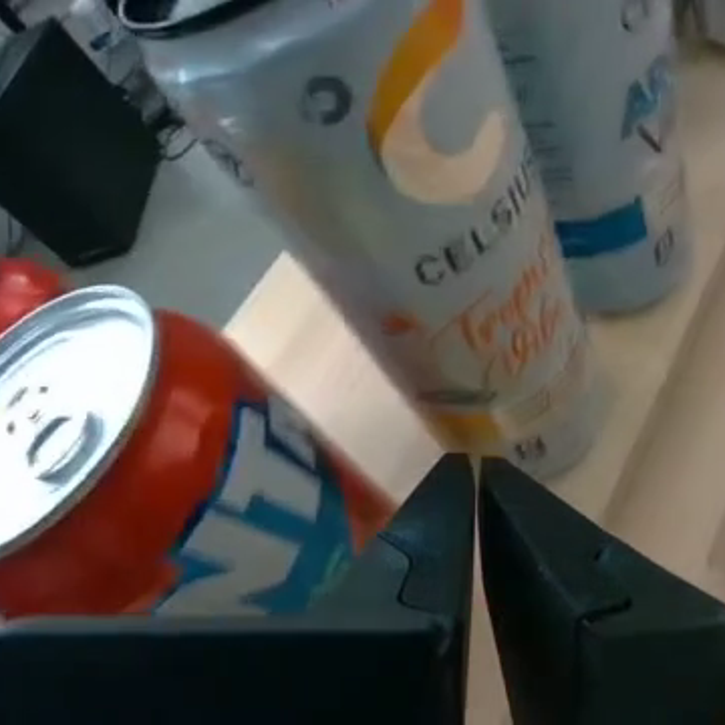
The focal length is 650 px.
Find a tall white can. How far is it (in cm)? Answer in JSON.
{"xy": [440, 240], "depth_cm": 12.1}
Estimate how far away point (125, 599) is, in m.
0.10
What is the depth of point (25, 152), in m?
1.85
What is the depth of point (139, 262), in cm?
210.6
